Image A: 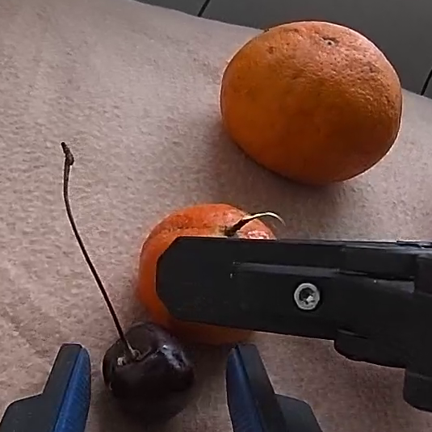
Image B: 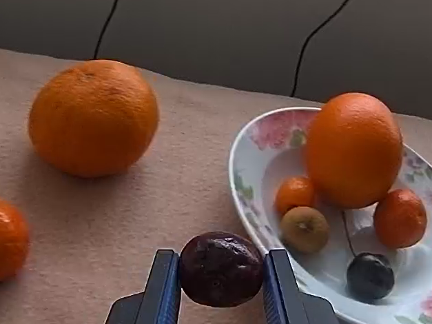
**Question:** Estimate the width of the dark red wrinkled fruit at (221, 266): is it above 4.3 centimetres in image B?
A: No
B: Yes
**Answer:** A

